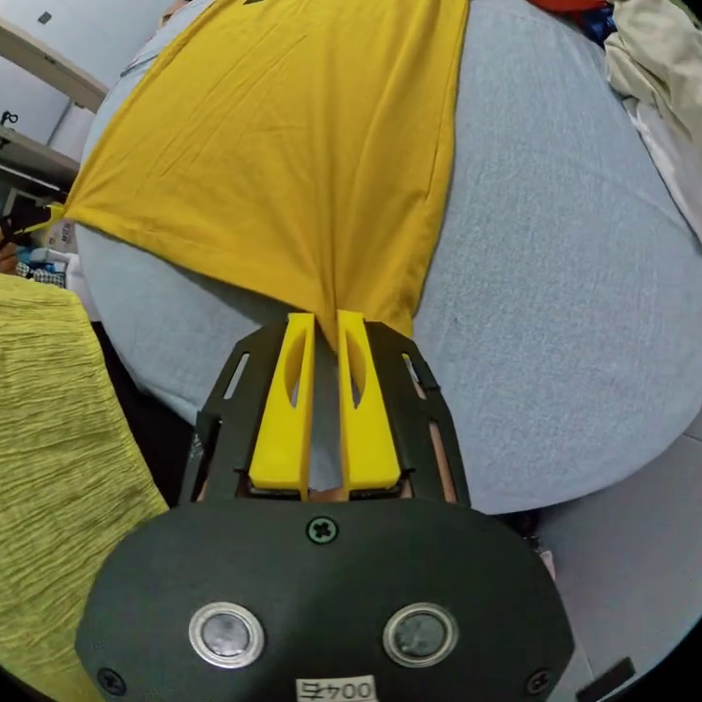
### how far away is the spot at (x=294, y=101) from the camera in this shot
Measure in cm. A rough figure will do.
18

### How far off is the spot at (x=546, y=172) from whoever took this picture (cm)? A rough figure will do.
15

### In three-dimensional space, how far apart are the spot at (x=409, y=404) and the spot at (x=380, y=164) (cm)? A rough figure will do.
18

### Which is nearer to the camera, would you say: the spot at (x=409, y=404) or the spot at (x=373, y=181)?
spot at (x=409, y=404)

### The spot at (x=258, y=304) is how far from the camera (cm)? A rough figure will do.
20

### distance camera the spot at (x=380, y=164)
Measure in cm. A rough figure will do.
17

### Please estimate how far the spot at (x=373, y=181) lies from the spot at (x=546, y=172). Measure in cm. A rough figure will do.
15

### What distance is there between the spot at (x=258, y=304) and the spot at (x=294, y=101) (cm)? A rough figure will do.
20

